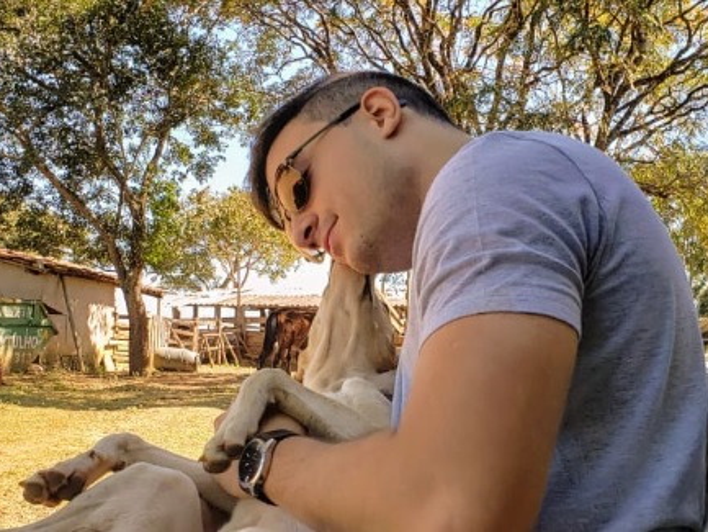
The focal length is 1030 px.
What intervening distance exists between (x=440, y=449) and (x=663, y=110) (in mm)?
17183

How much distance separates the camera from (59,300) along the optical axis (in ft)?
82.5

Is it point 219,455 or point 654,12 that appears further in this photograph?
point 654,12

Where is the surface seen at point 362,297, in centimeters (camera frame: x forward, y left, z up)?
(246, -2, -7)

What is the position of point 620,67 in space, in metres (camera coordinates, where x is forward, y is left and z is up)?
(14.62, -3.75, 2.79)

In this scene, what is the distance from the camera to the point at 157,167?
21.8 metres

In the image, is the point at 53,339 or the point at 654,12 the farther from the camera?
the point at 53,339

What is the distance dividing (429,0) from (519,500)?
51.7 ft

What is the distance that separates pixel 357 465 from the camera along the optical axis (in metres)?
1.20

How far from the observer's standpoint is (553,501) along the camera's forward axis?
1244mm

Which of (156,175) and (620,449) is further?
(156,175)

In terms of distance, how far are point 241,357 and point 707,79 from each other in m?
20.0

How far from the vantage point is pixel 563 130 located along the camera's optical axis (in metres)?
15.0

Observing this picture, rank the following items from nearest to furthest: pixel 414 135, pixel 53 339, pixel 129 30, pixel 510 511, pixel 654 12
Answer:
pixel 510 511, pixel 414 135, pixel 654 12, pixel 129 30, pixel 53 339

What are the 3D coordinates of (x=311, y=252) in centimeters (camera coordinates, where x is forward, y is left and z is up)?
(193, 8, 2)

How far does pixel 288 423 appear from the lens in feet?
5.89

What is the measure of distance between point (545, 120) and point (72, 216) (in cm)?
1216

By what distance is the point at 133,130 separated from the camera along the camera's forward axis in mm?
21047

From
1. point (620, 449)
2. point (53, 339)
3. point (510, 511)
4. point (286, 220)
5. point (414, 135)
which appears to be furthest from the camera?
point (53, 339)

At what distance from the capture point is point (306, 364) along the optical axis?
2508mm

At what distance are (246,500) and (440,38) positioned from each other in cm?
1514

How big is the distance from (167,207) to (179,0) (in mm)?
5771

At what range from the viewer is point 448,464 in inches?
41.4
